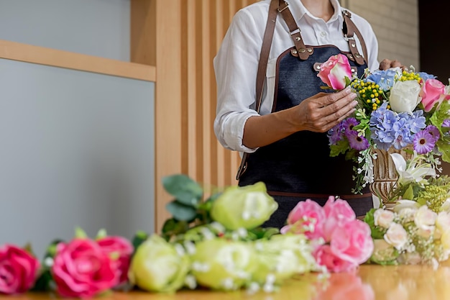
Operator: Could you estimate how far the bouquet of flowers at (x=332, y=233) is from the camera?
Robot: Around 165.1 centimeters.
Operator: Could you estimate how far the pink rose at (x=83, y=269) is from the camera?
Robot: Around 140.1 centimeters.
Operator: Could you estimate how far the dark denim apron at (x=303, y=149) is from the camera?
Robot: Around 239.1 centimeters.
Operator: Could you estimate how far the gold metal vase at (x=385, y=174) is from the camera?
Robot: Around 206.3 centimeters.
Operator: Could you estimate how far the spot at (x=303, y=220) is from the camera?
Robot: Around 164.8 centimeters.
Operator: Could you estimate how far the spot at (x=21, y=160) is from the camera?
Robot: Around 321.4 centimeters.
